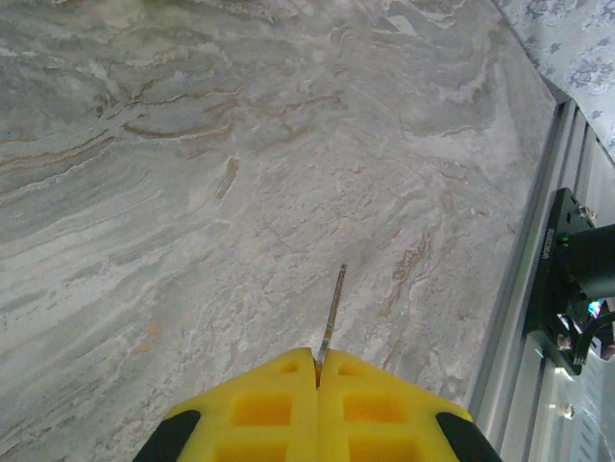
Which one is deeper in the image, the surface at [126, 145] or the surface at [392, 417]? The surface at [126, 145]
What's the camera's distance to the surface at [486, 179]? ~33.0 centimeters
Along the viewing direction, how far away is the surface at [307, 110]? ~22.8 centimeters
Tell which is farther away: the surface at [586, 287] or the surface at [292, 209]. The surface at [586, 287]
What's the camera's distance to the surface at [504, 283]? ~30.0 centimeters
From the surface at [292, 209], how far is the surface at [307, 110]? ~6.8 centimeters
How far are the surface at [486, 179] and the surface at [586, 287] from each other? ~12.9 centimeters
